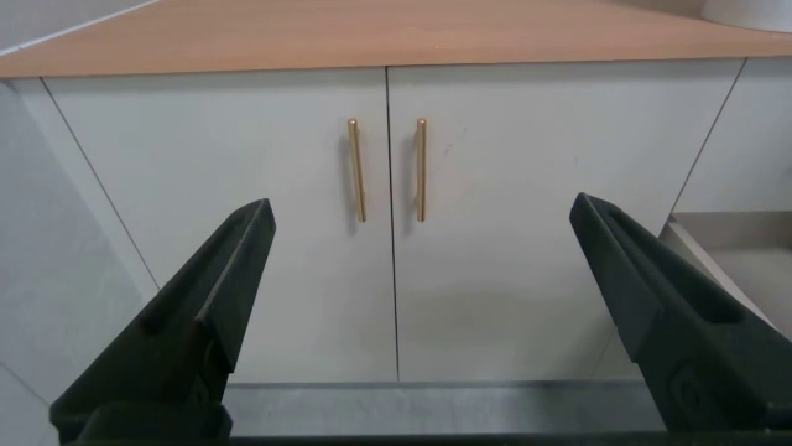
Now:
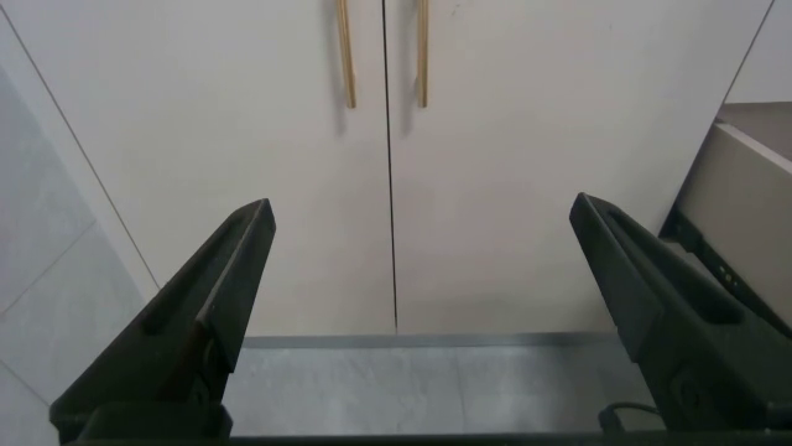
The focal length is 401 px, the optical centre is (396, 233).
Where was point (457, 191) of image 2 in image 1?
[450, 274]
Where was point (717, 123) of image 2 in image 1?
[669, 222]
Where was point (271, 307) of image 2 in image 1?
[288, 360]
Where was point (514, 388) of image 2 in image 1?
[502, 426]
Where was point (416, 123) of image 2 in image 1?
[416, 227]
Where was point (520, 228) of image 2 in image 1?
[505, 300]
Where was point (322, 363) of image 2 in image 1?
[331, 402]
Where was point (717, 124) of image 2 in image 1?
[669, 223]
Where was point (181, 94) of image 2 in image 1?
[218, 206]
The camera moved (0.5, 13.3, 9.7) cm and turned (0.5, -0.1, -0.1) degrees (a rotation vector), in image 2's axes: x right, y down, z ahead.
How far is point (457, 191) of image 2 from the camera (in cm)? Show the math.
Match in image 1: (450, 274)
Lens distortion: small
Corrected for the turn = (450, 274) rotated by (-0.5, 0.1, 0.1) degrees = (451, 278)
Parallax in y = 278 − 191 = 87 px
Pixels from centre = 278 − 233 = 45 px
Depth = (focal length × move down − pixels from centre × move ahead) ÷ parallax = (401 × 13.3 − 45 × 9.7) ÷ 87 = (5333.3 − 436.5) ÷ 87 = 4896.8 ÷ 87 = 56.3 cm
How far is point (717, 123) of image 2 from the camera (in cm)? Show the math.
Match in image 1: (669, 222)
Lens distortion: too large to triangulate
Depth ≈ 50.8 cm
